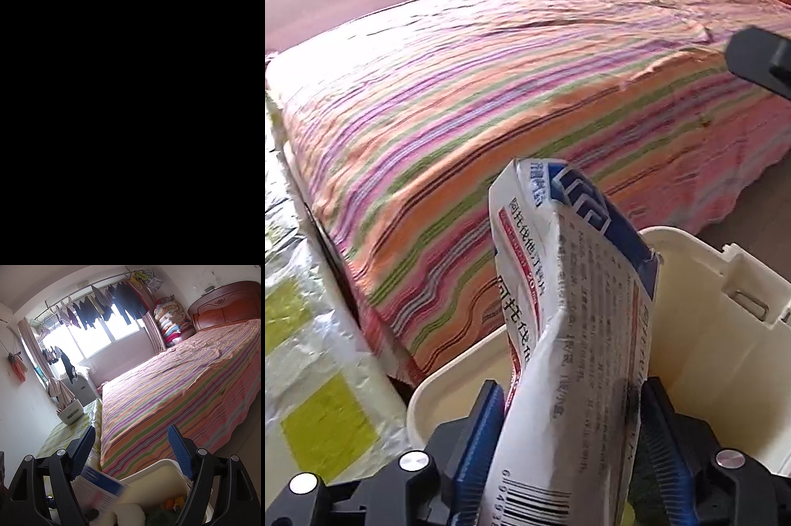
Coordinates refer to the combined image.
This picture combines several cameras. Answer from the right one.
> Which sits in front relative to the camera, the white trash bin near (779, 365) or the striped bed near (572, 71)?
The white trash bin.
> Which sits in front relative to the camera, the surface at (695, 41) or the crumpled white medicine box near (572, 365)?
The crumpled white medicine box near (572, 365).
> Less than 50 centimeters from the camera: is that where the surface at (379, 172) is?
Yes.
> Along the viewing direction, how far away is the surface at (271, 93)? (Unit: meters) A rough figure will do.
Roughly 0.76 meters.
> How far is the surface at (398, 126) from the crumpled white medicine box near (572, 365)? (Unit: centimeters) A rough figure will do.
Roughly 39 centimeters.
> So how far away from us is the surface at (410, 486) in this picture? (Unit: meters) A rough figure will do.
Roughly 0.07 meters.
